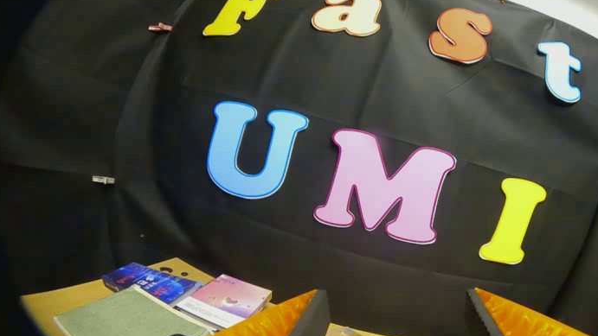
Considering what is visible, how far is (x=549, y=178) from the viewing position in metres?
0.589

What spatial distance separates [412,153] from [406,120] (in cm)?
11.2

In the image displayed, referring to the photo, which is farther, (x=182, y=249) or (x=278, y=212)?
(x=182, y=249)

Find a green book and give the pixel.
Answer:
(118, 326)

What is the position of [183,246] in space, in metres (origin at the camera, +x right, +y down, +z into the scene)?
(-0.485, 0.335, 1.035)

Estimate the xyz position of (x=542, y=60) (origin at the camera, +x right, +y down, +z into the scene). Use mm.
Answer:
(747, -440, 612)

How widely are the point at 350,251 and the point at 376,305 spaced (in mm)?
208

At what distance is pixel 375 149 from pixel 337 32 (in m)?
0.490

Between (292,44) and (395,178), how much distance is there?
630 mm

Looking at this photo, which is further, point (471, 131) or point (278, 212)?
point (278, 212)

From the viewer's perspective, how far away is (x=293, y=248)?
0.833 m

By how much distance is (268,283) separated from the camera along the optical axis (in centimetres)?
86.4

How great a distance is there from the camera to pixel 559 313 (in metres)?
0.511

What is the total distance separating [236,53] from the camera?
3.250 ft

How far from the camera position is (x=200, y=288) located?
25.35 inches

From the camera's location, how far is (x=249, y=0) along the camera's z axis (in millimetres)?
1030

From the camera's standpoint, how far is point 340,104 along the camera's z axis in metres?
0.826

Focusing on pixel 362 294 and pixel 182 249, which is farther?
pixel 182 249
